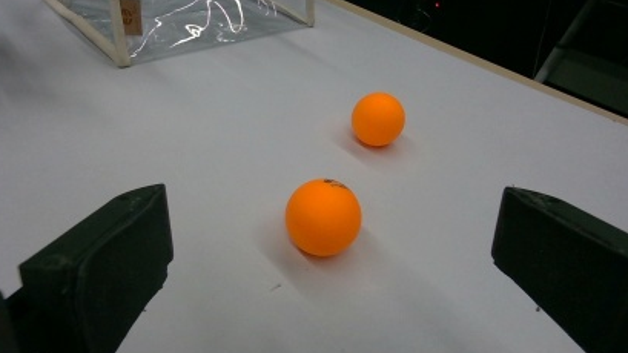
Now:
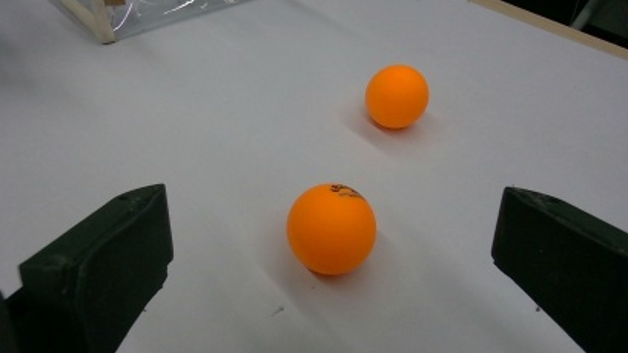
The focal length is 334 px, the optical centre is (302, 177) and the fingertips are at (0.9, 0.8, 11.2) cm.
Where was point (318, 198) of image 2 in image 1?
[313, 189]
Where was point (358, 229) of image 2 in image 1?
[347, 214]
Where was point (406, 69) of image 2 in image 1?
[386, 96]
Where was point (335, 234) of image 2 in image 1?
[328, 216]
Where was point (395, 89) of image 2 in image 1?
[377, 112]
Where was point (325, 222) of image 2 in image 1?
[319, 207]
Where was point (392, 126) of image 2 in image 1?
[374, 144]
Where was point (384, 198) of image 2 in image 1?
[368, 202]
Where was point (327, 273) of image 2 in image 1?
[320, 255]
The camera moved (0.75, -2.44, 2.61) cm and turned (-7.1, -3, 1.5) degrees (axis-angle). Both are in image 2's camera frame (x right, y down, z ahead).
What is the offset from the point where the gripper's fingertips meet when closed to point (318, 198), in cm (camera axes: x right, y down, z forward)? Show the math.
In image 1: (313, 189)
Lens distortion: small
Without the rotation = (313, 189) rotated by (7.1, 3, -1.5) degrees = (330, 147)
Shift in y = 147 - 198 = -51 px
Pixels from centre = 147 - 177 = -30 px
Depth = (focal length * move down - pixels from centre * move ahead) / shift = (334 * (-2.44) - (-30) * 2.61) / (-51) = (-814.96 - (-78.3)) / (-51) = -736.66 / (-51) = 14.4 cm
Right of the camera = (x - centre x) * depth / focal length = (318 - 302) * 14.4 / 334 = 0.7 cm
Down from the camera = (y - centre y) * depth / focal length = (198 - 177) * 14.4 / 334 = 0.9 cm
From the fingertips = (right, down, depth) - fingertips = (0.7, 0.9, 14.4) - (0.9, 0.8, 11.2) = (-0.2, 0.1, 3.2) cm
If I closed now, would that point be between the fingertips? no
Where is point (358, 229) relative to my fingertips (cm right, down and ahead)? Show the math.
In image 1: (347, 214)
Lens distortion: small
Without the rotation = (347, 214) rotated by (7.1, 3, -1.5) degrees = (365, 171)
Shift in y = 171 - 229 = -58 px
Pixels from centre = 171 - 177 = -6 px
Depth = (focal length * move down - pixels from centre * move ahead) / shift = (334 * (-2.44) - (-6) * 2.61) / (-58) = (-814.96 - (-15.66)) / (-58) = -799.3 / (-58) = 13.8 cm
Right of the camera = (x - centre x) * depth / focal length = (358 - 302) * 13.8 / 334 = 2.3 cm
Down from the camera = (y - centre y) * depth / focal length = (229 - 177) * 13.8 / 334 = 2.1 cm
From the fingertips = (right, down, depth) - fingertips = (2.3, 2.1, 13.8) - (0.9, 0.8, 11.2) = (1.4, 1.3, 2.6) cm
If I closed now, would that point be between the fingertips? no
